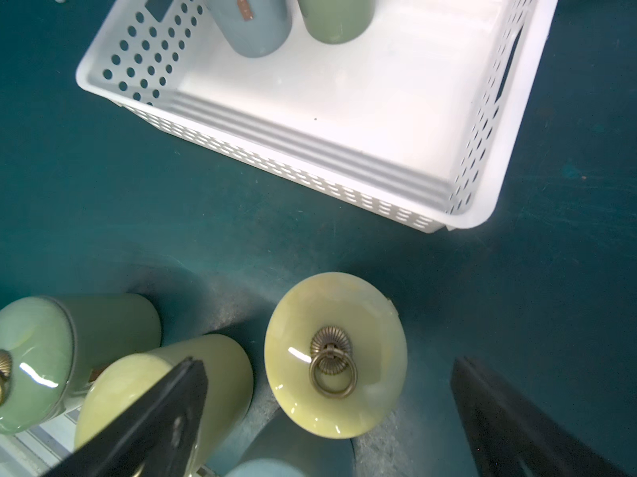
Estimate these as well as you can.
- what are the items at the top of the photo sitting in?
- a white plastic basket
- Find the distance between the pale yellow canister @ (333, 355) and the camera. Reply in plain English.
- I'd say 141 mm.
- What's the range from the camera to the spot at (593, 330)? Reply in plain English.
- Close to 207 mm.
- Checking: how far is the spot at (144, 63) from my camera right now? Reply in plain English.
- 261 mm, roughly.
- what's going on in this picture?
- a view from above of a dark teal surface with a white plastic basket holding a couple of items, several pastel green, yellow and blue canisters nearby, and dark gripper fingers at the bottom.
